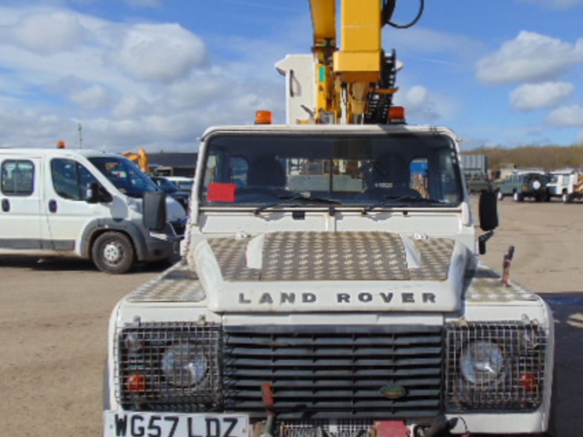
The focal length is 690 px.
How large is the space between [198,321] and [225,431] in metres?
0.48

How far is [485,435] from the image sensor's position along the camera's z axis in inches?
115

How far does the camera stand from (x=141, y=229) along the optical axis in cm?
1153

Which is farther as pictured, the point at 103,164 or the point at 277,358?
the point at 103,164

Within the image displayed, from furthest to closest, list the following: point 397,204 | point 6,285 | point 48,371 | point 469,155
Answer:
point 469,155
point 6,285
point 48,371
point 397,204

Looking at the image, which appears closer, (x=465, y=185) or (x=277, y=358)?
(x=277, y=358)

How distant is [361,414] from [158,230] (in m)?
2.51

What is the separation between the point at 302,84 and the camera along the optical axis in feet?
29.8

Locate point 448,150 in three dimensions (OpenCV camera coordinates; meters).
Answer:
(1.05, -0.46, 4.55)

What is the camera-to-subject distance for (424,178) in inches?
179

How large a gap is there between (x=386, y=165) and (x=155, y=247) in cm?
761

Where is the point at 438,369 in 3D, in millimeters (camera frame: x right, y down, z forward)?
(627, 644, 2872)

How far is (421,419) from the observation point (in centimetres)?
286

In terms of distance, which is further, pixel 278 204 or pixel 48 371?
pixel 48 371

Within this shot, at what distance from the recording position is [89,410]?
5.19m

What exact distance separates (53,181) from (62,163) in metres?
0.33

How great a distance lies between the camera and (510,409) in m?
2.90

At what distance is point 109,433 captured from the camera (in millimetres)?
2986

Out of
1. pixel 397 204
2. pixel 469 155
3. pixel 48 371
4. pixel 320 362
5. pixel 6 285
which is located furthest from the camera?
pixel 469 155

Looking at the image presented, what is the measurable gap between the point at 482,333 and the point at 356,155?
1.97 m

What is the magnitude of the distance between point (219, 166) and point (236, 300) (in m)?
1.83

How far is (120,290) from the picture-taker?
1002 centimetres

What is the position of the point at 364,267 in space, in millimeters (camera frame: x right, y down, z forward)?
(353, 237, 3307)
